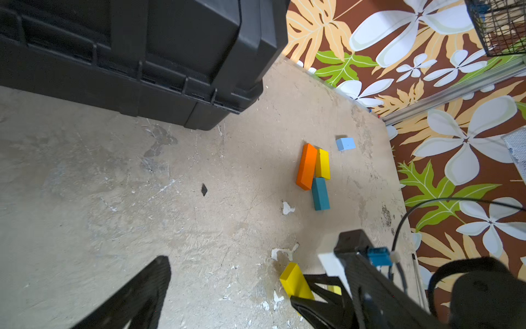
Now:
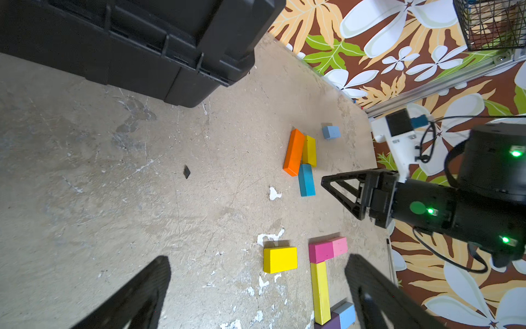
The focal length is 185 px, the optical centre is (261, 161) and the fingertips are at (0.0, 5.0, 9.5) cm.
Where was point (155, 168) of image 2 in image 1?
[176, 187]
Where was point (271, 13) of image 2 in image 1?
[274, 51]
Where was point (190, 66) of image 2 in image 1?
[206, 100]
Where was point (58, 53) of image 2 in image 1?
[100, 96]
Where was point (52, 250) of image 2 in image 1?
[92, 262]
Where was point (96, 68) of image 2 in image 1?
[128, 105]
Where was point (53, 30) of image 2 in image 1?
[98, 80]
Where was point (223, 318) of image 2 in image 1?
out of view
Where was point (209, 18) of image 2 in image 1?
[221, 62]
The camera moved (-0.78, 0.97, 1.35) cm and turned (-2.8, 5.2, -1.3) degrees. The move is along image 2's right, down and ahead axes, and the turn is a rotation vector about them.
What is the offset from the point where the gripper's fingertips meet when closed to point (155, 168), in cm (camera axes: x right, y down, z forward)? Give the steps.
Match in image 1: (176, 187)
Lens distortion: small
Corrected for the turn = (176, 187) rotated by (2.8, -5.2, 1.3) degrees = (155, 177)
Disparity in y = 177 - 168 = 9 px, too small to triangulate
Depth ≈ 20.8 cm
Right of the camera = (x - centre x) * depth / focal length = (155 - 261) * 20.8 / 185 = -11.9 cm
Down from the camera = (y - centre y) * depth / focal length = (168 - 161) * 20.8 / 185 = 0.8 cm
From the fingertips = (right, down, depth) - fingertips = (-11.9, 0.8, 20.8) - (0.0, 5.0, 9.5) = (-11.9, -4.2, 11.3) cm
Would closing now pinch that exact spot? no
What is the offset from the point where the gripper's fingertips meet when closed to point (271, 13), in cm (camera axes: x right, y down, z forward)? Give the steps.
Match in image 1: (274, 51)
Lens distortion: small
Corrected for the turn = (274, 51) rotated by (2.8, -5.2, 1.3) degrees = (260, 39)
Disparity in y = 39 - 13 = 26 px
Pixels from centre = 39 - 161 = -122 px
Depth = (focal length * move down - pixels from centre * move ahead) / disparity = (185 * 0.97 - (-122) * 1.35) / 26 = (179.45 - (-164.7)) / 26 = 344.15 / 26 = 13.2 cm
Right of the camera ≈ 0.7 cm
Down from the camera ≈ -10.0 cm
From the fingertips = (right, down, depth) - fingertips = (0.7, -10.0, 13.2) - (0.0, 5.0, 9.5) = (0.7, -15.0, 3.7) cm
Would closing now pinch that exact spot? no
